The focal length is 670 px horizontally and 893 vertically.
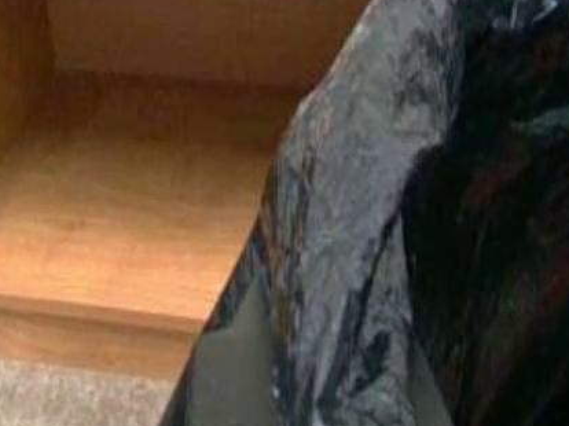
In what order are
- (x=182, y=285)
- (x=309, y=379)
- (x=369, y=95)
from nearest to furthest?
(x=309, y=379) < (x=369, y=95) < (x=182, y=285)

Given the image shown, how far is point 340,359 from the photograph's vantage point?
9.8 cm

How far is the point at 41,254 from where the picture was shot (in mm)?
566

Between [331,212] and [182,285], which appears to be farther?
[182,285]

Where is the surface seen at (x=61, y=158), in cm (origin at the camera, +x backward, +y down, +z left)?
(-66.0, -4.0, 22.2)

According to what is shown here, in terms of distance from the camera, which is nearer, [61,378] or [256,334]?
[256,334]

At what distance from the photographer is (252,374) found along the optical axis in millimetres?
109

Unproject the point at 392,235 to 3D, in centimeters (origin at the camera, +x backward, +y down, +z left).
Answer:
(-11.1, 0.3, -1.7)

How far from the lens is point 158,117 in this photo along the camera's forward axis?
2.355 ft

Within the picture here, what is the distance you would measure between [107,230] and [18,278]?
8.5 cm

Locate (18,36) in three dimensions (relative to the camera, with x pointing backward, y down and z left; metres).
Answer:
(-0.678, -0.133, 0.269)

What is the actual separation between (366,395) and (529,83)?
3.74 inches

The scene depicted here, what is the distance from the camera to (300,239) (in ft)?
0.36

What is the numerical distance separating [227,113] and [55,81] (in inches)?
7.89

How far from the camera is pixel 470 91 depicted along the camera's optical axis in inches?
6.30

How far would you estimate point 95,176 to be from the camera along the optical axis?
0.64 meters

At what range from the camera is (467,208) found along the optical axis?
0.18 metres

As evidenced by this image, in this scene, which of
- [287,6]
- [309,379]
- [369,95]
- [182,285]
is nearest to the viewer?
[309,379]

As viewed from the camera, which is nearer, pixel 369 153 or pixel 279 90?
pixel 369 153

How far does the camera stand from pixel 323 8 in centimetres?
73.1

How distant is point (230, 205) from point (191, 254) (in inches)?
2.51

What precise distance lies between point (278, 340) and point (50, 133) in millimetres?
631

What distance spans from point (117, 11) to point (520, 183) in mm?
640
